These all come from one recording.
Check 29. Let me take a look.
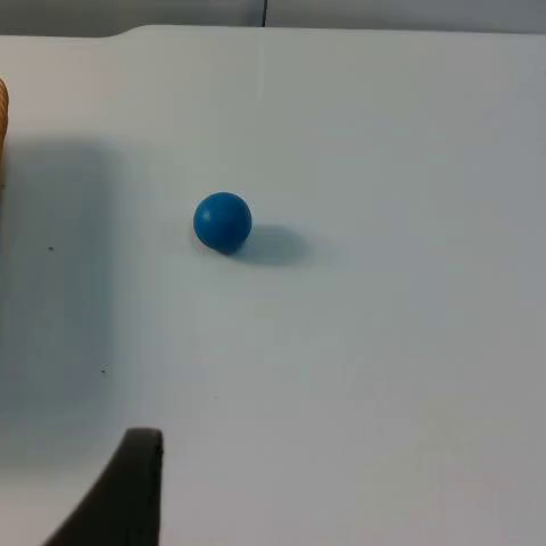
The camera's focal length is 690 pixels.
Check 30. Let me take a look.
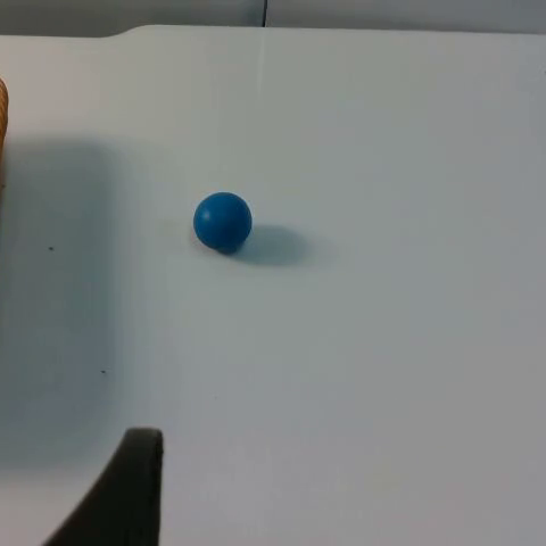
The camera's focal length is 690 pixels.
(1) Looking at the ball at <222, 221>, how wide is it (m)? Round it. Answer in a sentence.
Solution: I'd estimate 0.04 m.
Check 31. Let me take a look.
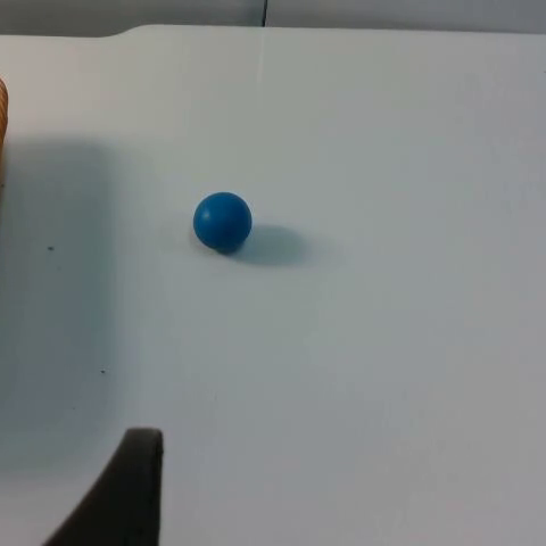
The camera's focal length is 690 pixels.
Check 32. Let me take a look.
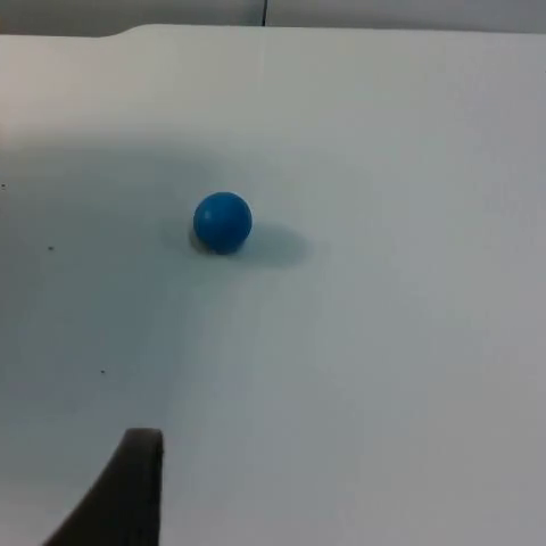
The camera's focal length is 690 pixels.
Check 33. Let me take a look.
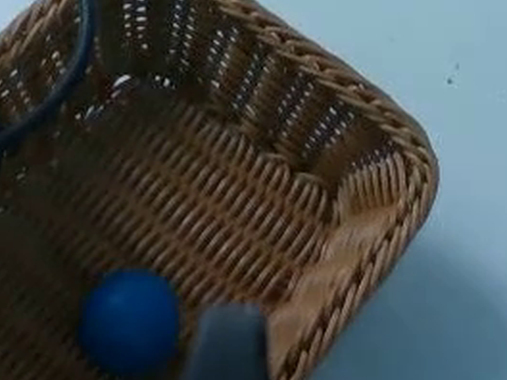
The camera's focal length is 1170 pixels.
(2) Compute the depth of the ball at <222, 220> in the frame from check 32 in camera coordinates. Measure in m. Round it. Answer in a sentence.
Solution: I'd estimate 0.50 m.
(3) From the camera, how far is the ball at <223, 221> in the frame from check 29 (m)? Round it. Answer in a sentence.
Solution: It's roughly 0.50 m from the lens.
